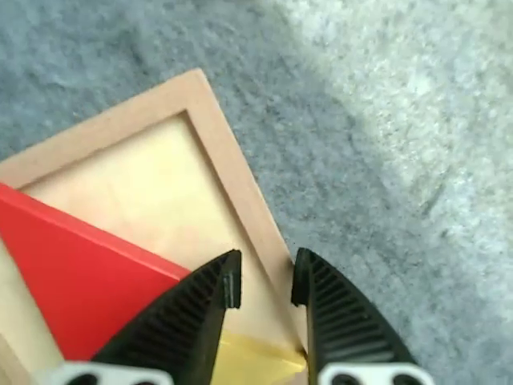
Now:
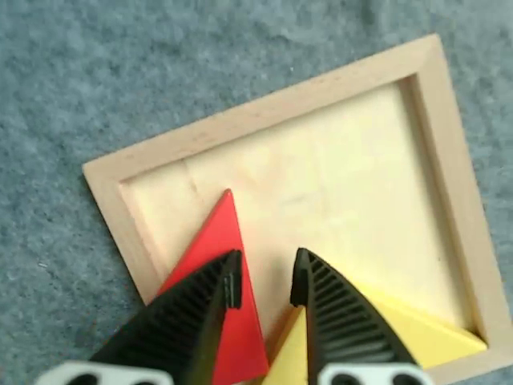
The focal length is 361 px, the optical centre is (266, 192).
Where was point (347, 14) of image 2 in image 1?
[118, 55]
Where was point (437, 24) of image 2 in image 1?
[213, 57]
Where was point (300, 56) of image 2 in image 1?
[79, 100]
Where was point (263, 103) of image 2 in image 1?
[40, 152]
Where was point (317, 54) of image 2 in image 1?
[95, 97]
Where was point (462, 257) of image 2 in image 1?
[270, 281]
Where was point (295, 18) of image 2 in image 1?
[66, 63]
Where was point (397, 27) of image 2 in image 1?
[173, 63]
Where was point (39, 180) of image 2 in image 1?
out of view
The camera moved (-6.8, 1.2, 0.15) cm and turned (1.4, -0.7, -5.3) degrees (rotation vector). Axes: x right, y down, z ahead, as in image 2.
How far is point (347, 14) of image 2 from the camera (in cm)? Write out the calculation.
Match in image 1: (118, 55)
Lens distortion: small
Without the rotation = (118, 55) rotated by (-1.4, 0.7, 5.3) degrees = (137, 53)
Shift in x = 137 - 347 = -210 px
Pixels from centre = 137 - 266 = -129 px
Depth = (focal length * move right - pixels from centre * move ahead) / shift = (361 * (-6.8) - (-129) * 0.15) / (-210) = (-2454.8 - (-19.35)) / (-210) = -2435.45 / (-210) = 11.6 cm
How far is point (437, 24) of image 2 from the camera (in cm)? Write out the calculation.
Match in image 1: (213, 57)
Lens distortion: small
Without the rotation = (213, 57) rotated by (-1.4, 0.7, 5.3) degrees = (230, 63)
Shift in x = 230 - 437 = -207 px
Pixels from centre = 230 - 266 = -36 px
Depth = (focal length * move right - pixels from centre * move ahead) / shift = (361 * (-6.8) - (-36) * 0.15) / (-207) = (-2454.8 - (-5.4)) / (-207) = -2449.4 / (-207) = 11.8 cm
